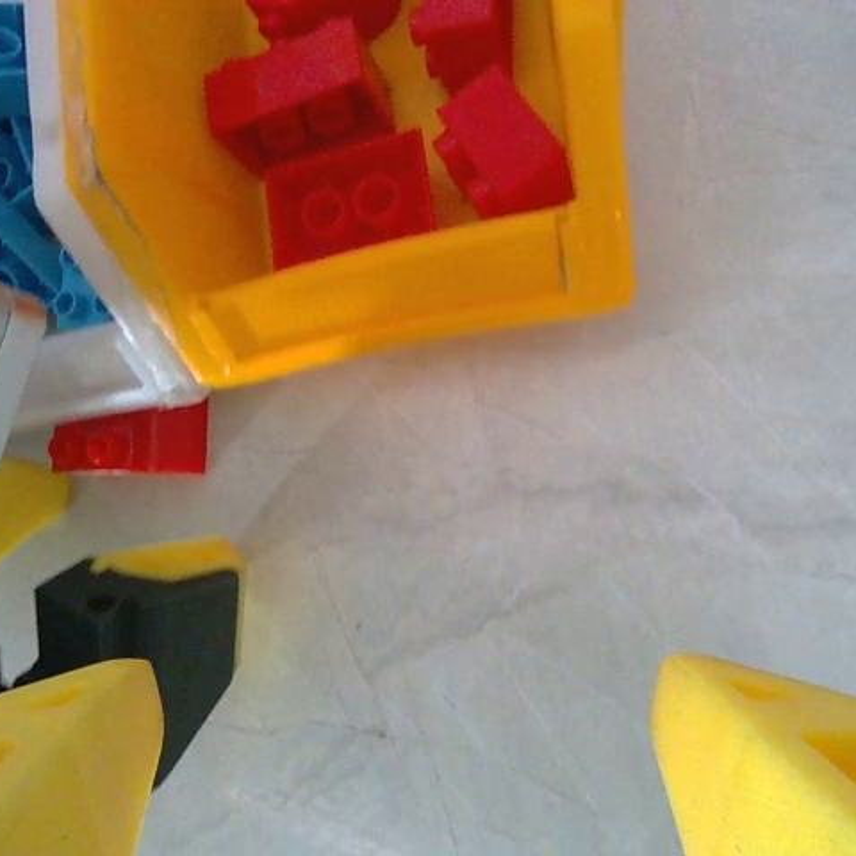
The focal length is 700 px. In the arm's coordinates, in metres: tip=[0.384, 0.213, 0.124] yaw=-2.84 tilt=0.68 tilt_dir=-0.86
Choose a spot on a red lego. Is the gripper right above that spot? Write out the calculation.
Red lego: pixel (300, 98)
Spot straight below the gripper: (522, 611)
Error right in the picture ≈ -0.050 m
Error up in the picture ≈ 0.142 m
Picture right, in the arm's axes = (cos(yaw), sin(yaw)) = (cos(-2.84), sin(-2.84)) = (-0.955, -0.297)
Picture up, in the arm's axes = (-sin(yaw), cos(yaw)) = (0.297, -0.955)
Move = error right × picture right + error up × picture up = -0.050 × (-0.955, -0.297) + 0.142 × (0.297, -0.955) = (0.090, -0.121) m
Target = tip + move = (0.384, 0.213) + (0.090, -0.121) = (0.474, 0.092) m
Length of the move = √(0.090² + (-0.121)²) = 0.151 m
Lined up (within 0.02 m)? 0.151 ≥ 0.02, so no
